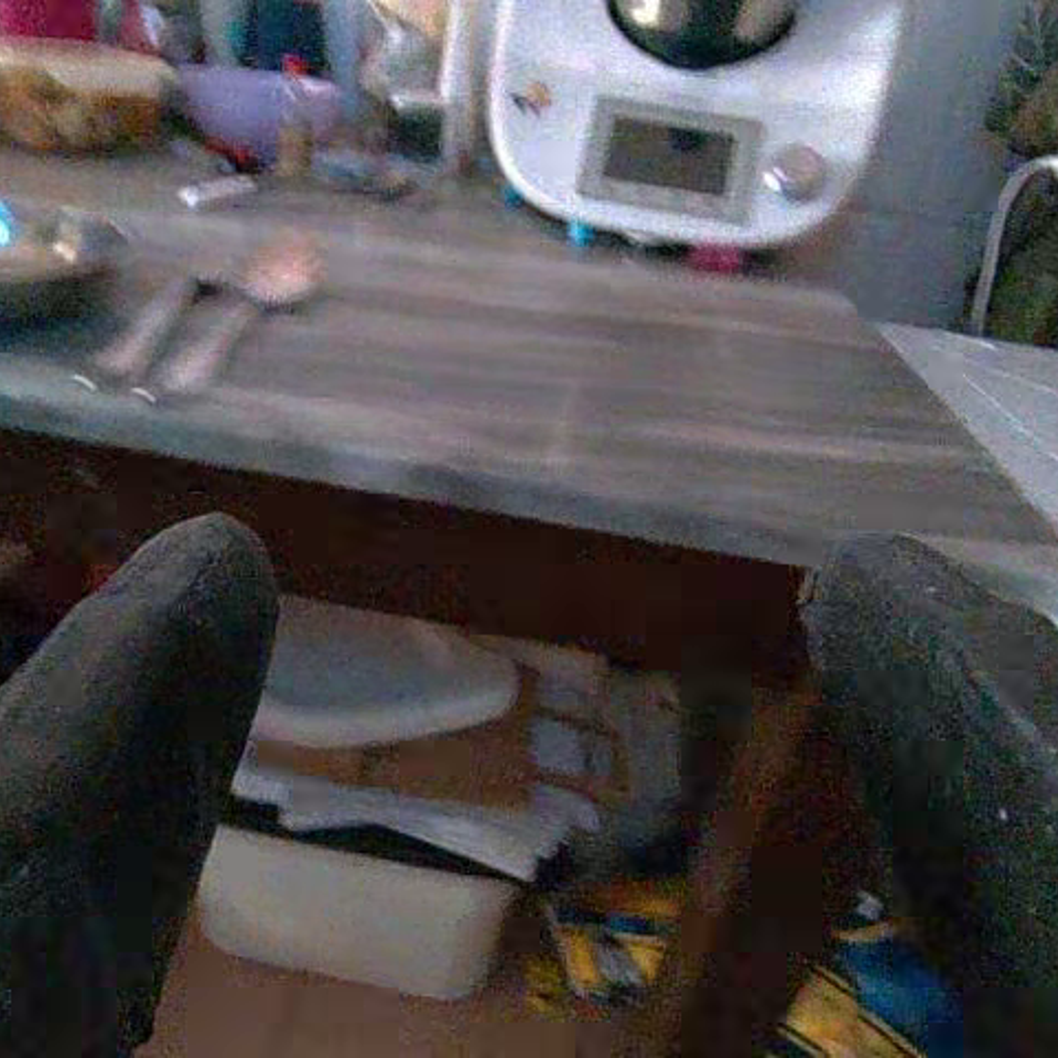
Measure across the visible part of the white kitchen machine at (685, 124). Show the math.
Actual size ≈ 28.7 cm
Endpoints: (490, 124), (880, 124)
Size in pixels = 880 − 490 = 390 px
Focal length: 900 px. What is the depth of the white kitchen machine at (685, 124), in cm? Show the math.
Depth = focal length × actual size ÷ size in pixels = 900 × 28.7 ÷ 390 = 66.2 cm
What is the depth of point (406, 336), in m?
0.457
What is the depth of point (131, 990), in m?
0.068
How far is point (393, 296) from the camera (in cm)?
52.0
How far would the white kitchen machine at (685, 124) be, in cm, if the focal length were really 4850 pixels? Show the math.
Depth = focal length × actual size ÷ size in pixels = 4850 × 28.7 ÷ 390 = 356.9 cm
